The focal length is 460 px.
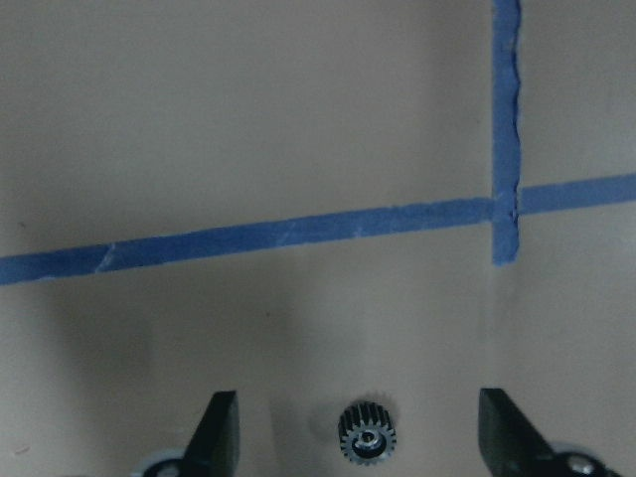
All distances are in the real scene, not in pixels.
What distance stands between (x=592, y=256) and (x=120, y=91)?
0.567 ft

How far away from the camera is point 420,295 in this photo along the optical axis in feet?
0.557

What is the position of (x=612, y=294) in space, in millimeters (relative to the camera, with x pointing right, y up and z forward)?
(111, -21, 175)

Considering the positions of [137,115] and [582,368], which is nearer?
[137,115]

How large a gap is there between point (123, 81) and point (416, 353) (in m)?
0.139

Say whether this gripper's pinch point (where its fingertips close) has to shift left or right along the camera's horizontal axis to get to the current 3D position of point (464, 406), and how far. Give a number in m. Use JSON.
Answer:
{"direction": "right", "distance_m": 0.045}

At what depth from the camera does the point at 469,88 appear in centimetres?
15.0

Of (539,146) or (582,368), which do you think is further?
(582,368)

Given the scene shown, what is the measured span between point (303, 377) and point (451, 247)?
0.074m

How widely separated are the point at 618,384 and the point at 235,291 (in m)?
0.158

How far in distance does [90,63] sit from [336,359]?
0.130m

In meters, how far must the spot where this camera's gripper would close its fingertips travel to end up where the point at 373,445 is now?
0.031

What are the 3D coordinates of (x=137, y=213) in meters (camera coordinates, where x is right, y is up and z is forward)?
(-0.062, 0.009, 0.155)

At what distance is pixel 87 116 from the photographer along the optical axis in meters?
0.146

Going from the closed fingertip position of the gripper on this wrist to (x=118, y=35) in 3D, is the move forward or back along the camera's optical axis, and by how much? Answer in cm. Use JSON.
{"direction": "back", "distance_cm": 2.1}

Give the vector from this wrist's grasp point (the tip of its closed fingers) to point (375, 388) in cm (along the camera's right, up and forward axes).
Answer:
(0.9, 0.0, 2.0)

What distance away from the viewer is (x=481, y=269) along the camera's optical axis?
0.168 meters

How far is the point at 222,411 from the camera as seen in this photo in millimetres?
134

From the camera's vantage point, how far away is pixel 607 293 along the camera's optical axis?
17.4 centimetres

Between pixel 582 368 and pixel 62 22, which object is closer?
pixel 62 22

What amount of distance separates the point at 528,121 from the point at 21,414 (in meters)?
0.213

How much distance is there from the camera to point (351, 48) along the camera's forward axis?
14.4 centimetres

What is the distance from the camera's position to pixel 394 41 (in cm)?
14.4

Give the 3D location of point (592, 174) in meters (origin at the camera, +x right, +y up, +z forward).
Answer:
(0.095, 0.023, 0.160)

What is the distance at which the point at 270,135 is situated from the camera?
5.92 inches
